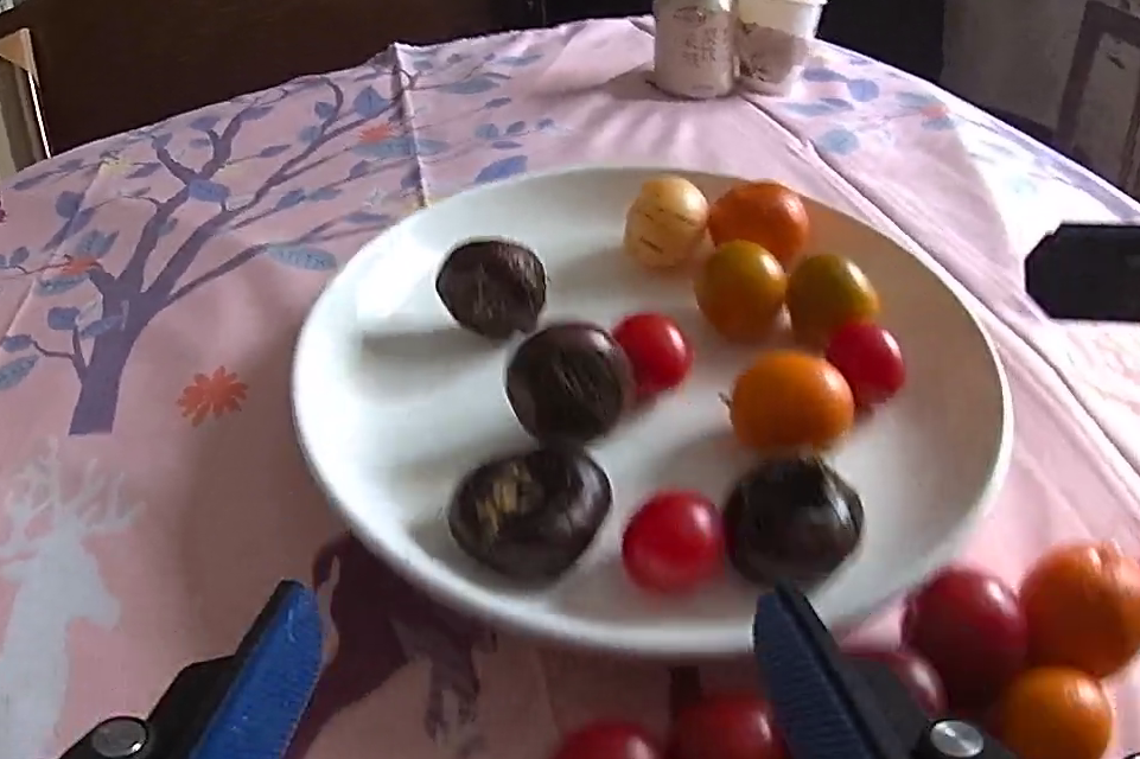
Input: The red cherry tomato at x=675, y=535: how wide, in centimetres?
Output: 2.8 centimetres
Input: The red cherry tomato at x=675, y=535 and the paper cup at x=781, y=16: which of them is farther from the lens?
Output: The paper cup
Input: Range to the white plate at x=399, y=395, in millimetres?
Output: 264 millimetres
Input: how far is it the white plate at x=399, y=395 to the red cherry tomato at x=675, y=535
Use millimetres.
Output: 121 millimetres
